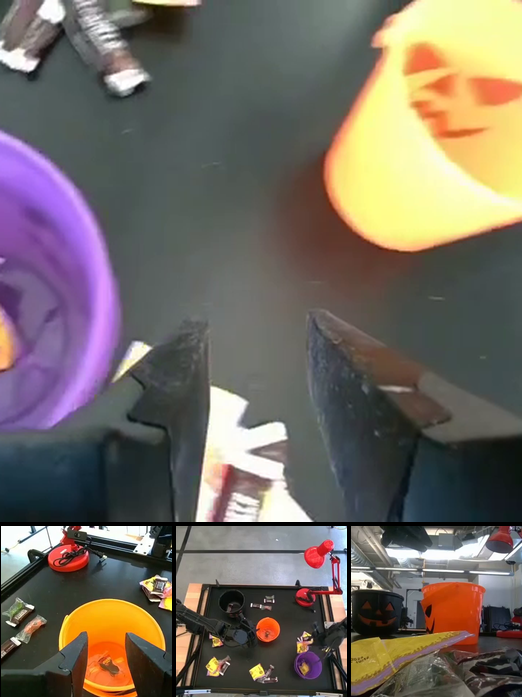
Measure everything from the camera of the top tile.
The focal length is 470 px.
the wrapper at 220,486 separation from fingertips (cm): 18.3
